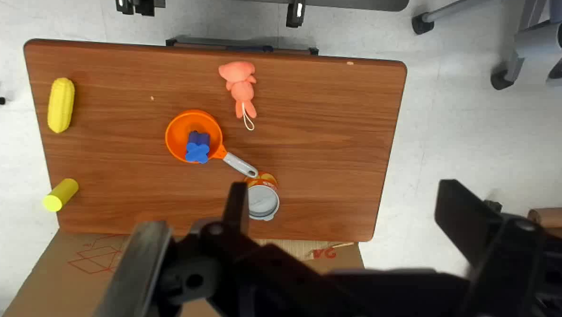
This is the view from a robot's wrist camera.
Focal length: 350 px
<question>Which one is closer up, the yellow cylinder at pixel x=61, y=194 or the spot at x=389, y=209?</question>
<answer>yellow cylinder at pixel x=61, y=194</answer>
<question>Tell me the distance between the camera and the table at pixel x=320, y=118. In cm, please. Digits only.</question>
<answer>57.2</answer>
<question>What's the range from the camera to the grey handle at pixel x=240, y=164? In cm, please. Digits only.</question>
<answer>56.5</answer>
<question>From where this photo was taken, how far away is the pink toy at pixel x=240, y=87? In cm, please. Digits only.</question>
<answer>51.7</answer>
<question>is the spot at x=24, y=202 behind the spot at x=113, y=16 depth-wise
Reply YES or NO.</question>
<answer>YES.</answer>
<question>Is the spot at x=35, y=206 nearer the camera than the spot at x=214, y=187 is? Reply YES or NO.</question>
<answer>NO.</answer>
